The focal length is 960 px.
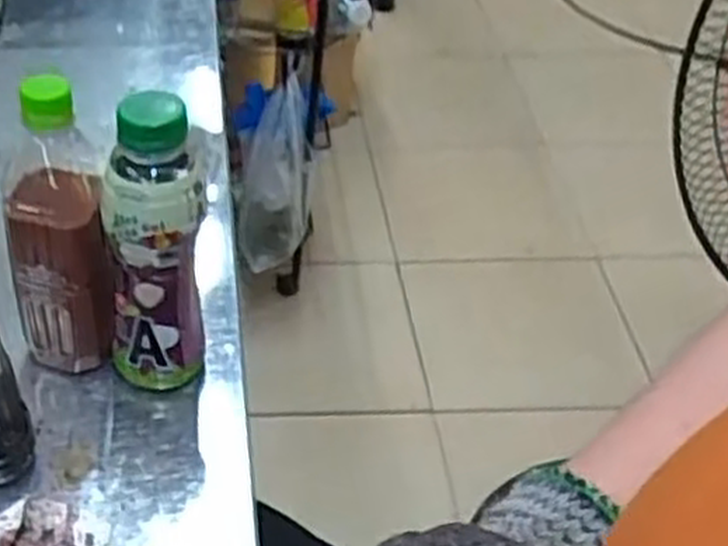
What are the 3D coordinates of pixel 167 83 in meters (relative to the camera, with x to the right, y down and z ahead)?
(-0.219, -0.207, 1.080)

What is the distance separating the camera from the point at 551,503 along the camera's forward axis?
14.16 inches

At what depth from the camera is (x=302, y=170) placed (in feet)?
5.297

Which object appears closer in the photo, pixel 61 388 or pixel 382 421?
pixel 61 388

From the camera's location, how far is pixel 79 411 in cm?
62.2

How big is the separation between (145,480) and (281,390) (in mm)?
1206

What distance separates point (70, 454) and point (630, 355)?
150.0 centimetres

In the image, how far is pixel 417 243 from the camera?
1.969 metres

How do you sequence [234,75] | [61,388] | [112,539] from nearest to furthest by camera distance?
[112,539] < [61,388] < [234,75]

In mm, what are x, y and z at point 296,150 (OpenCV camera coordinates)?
(-114, -191, 1595)

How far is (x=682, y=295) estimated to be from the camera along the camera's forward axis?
6.525 ft

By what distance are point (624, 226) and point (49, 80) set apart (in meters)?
1.612

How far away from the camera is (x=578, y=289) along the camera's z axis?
1.972m

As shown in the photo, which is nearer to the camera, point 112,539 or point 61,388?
point 112,539

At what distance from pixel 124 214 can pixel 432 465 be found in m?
1.086

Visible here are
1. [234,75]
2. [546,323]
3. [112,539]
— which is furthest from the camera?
[546,323]

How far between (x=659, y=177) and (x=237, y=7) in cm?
100.7

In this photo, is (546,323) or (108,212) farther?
(546,323)

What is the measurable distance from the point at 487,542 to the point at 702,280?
5.788ft

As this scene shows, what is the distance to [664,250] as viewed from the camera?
199.0 cm

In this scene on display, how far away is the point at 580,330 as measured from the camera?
195.7 centimetres

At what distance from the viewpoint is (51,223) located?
57.2cm

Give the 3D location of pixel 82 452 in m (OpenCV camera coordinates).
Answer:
(-0.183, 0.116, 0.599)
